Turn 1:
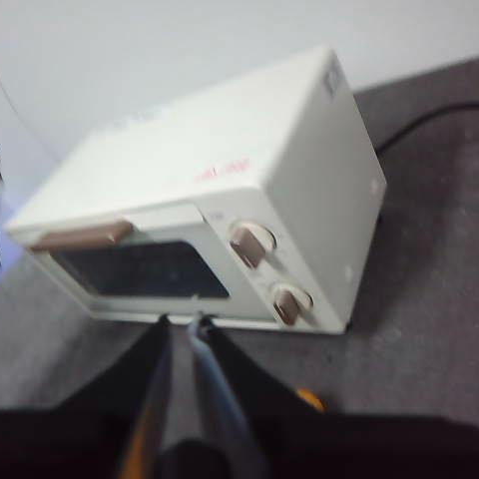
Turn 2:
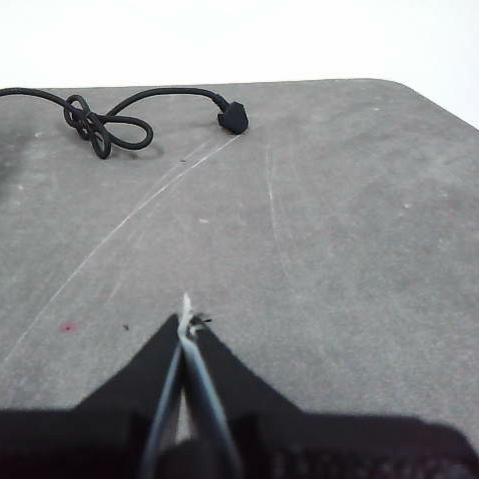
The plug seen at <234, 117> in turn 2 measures 3.3 centimetres across.
